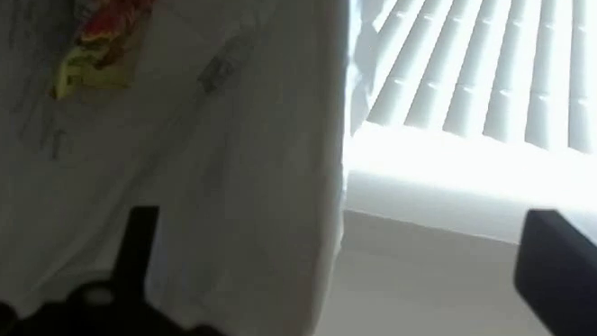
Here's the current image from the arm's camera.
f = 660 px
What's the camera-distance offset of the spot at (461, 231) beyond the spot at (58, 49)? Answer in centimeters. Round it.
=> 30 cm.
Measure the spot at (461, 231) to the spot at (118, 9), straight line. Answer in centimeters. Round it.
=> 43 cm.
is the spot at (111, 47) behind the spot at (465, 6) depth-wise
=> No.
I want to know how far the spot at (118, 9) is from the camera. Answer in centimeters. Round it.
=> 34 cm.
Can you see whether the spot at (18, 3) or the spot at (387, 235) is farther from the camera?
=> The spot at (387, 235).
